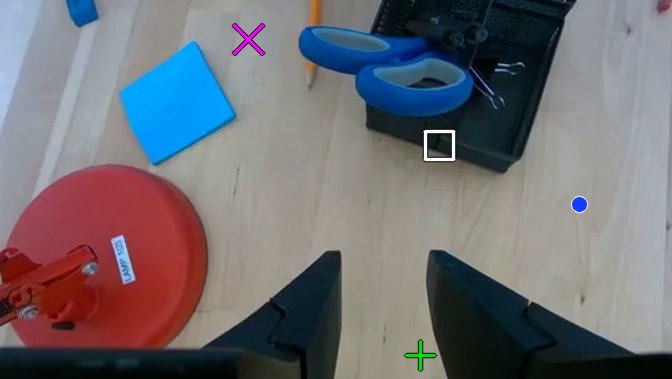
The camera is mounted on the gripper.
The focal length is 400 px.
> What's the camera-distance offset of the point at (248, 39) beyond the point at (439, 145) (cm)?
6.0cm
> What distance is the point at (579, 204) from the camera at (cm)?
27.5cm
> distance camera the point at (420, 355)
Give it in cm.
26.4cm
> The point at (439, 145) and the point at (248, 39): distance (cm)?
18.2cm
